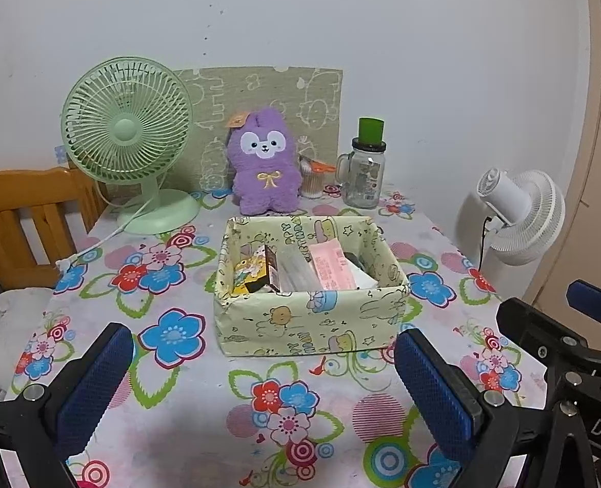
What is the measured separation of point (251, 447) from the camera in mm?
246

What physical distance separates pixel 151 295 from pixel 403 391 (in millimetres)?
352

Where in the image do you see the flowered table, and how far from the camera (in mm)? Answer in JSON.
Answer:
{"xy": [176, 442], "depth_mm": 239}

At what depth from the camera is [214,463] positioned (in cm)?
22.7

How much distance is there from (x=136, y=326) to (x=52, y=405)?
0.338m

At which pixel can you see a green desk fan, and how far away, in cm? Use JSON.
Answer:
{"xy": [128, 139], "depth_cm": 39.9}

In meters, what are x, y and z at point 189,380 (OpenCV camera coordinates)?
(-0.115, 0.148, 0.302)

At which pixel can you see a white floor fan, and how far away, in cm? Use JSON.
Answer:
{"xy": [520, 216], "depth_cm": 71.3}

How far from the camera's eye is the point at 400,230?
0.593m

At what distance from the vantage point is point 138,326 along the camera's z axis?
353mm

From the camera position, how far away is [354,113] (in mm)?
688

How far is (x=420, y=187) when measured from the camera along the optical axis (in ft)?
2.736

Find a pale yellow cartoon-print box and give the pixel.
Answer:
[309,288]

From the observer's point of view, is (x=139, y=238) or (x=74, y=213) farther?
(x=74, y=213)

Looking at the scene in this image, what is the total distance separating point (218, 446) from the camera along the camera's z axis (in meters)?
0.243

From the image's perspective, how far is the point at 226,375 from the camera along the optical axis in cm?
31.3

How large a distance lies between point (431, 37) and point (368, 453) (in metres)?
0.836

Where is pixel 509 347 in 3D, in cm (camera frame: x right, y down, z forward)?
(29.4, 14.3, 35.0)

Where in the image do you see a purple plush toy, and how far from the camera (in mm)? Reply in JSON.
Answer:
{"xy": [264, 162], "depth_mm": 589}

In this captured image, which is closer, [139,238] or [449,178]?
[139,238]

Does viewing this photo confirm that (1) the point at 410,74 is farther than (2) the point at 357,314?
Yes

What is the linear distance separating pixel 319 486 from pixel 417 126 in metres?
0.781
